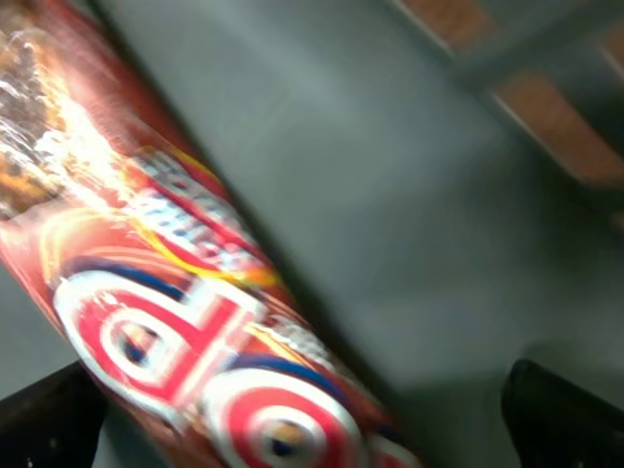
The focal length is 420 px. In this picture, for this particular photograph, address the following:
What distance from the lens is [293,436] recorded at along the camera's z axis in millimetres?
82

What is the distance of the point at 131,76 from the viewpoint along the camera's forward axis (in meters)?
0.080

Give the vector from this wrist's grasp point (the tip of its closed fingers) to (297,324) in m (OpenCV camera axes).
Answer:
(0.001, -0.016, -0.013)

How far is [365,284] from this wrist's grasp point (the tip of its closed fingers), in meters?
0.027

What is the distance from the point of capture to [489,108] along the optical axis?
0.287 ft

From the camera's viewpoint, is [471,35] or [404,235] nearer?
[471,35]

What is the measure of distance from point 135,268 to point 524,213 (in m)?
0.083

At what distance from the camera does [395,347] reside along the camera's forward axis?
0.097 metres

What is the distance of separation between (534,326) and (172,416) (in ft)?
0.272

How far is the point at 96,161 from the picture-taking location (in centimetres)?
7.2

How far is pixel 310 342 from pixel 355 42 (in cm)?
6.3

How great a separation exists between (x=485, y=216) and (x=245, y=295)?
57 millimetres

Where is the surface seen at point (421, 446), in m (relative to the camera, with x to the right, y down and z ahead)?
(0.026, 0.050, 0.100)

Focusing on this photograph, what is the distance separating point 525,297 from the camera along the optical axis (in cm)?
9.9

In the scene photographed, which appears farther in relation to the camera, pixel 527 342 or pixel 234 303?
pixel 527 342

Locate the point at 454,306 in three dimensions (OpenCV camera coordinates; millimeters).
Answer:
(33, 17, 98)

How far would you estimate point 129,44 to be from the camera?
0.086m

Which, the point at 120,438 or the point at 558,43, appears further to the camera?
the point at 120,438

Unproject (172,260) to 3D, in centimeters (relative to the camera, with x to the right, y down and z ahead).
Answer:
(-2.5, 0.5, 7.5)

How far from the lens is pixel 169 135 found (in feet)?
0.266

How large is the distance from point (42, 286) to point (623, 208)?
11.3 centimetres

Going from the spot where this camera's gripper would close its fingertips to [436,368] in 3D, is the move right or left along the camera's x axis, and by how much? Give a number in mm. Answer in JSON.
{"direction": "right", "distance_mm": 32}

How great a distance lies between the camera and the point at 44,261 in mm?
75

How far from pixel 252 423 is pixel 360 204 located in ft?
0.164
